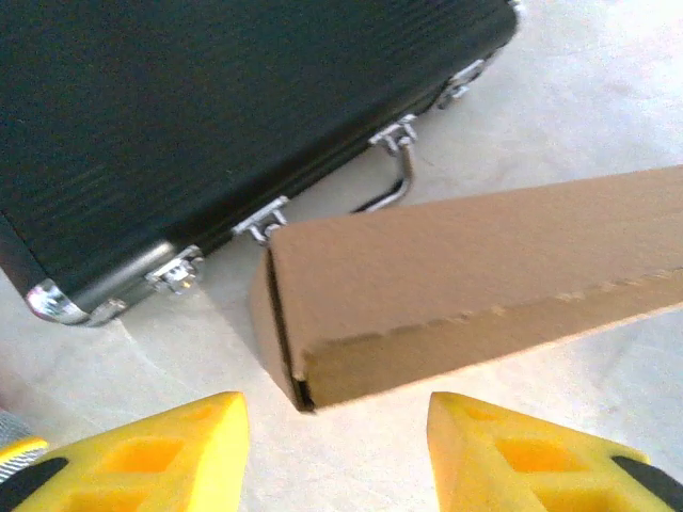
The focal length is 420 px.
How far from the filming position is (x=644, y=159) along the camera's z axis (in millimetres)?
323

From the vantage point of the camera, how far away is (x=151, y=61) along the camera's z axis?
18.5cm

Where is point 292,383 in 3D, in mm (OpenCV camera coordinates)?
(-10, 29, 96)

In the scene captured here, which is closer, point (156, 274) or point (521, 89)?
point (156, 274)

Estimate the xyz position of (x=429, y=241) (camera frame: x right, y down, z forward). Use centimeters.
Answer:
(2.1, -0.3, 9.3)

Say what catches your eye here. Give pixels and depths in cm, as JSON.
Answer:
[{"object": "black case", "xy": [215, 128], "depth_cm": 18.5}, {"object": "handle", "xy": [407, 168], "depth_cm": 25.6}]

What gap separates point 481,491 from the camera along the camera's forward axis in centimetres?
6.3

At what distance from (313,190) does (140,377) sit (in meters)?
0.142

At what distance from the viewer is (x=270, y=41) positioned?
0.658 feet

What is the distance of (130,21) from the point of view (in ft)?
0.615

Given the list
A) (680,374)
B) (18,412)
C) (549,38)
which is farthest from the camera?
(549,38)

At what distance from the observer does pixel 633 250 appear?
103mm

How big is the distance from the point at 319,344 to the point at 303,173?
0.468 feet

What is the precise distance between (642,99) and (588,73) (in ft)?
0.170

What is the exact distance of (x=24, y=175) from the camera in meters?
0.164

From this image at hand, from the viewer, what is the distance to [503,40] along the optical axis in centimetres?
24.2

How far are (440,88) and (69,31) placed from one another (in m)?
0.185

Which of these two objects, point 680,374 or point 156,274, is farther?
point 680,374
